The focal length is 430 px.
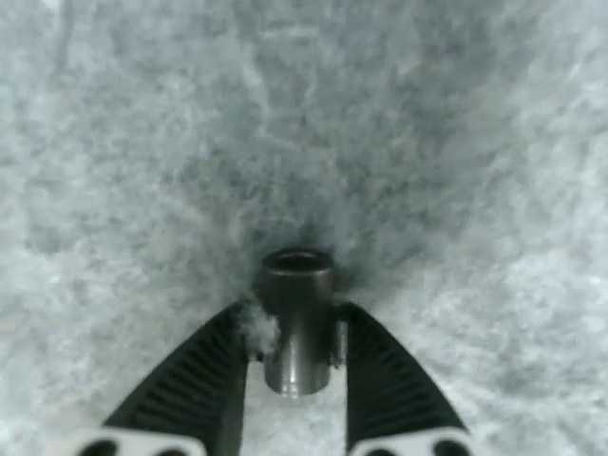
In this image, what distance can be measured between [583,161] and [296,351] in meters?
0.10

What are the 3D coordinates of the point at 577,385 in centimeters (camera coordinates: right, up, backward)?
(9.8, -5.8, -16.0)

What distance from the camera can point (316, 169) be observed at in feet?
0.43

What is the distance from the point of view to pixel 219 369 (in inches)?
3.82

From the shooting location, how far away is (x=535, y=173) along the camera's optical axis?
5.25 inches

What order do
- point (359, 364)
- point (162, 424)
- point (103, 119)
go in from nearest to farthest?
point (162, 424) < point (359, 364) < point (103, 119)

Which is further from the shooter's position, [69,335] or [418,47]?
[69,335]

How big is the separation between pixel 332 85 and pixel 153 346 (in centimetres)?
10.3

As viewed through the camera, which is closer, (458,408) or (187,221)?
(187,221)

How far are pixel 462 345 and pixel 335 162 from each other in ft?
0.26

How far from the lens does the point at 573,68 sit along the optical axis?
0.406ft

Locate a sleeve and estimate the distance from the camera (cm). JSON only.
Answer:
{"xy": [297, 286], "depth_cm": 11.0}

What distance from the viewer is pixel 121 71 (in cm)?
12.0

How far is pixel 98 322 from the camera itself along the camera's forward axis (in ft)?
0.47

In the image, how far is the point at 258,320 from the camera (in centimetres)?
11.3

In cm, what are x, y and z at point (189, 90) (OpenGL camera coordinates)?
(-3.5, 3.9, -12.2)

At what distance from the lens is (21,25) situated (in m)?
0.12
